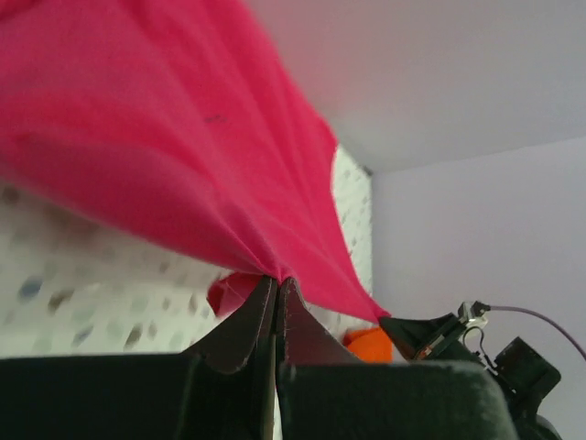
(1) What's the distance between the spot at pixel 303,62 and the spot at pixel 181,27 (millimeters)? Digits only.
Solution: 300
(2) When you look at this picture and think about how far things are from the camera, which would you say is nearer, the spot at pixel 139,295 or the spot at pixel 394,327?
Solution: spot at pixel 139,295
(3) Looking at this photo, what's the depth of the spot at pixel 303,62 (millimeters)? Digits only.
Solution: 585
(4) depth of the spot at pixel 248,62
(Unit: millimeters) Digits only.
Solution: 370
